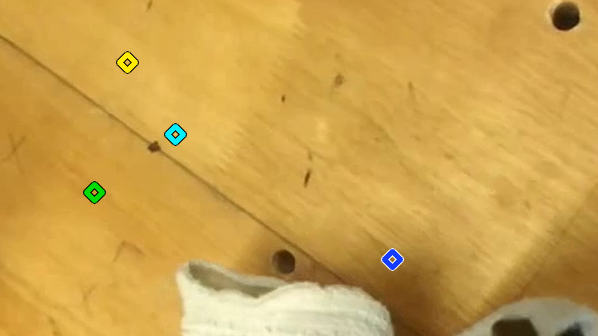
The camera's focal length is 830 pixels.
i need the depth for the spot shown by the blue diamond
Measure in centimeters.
29.7 cm

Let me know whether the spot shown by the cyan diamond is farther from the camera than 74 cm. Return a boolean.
false

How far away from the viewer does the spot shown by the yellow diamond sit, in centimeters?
34.0 cm

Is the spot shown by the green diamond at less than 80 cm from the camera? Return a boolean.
true

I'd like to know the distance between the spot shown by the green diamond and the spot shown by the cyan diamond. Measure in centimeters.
4.4 cm

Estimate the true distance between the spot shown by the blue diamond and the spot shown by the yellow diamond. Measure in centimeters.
13.1 cm

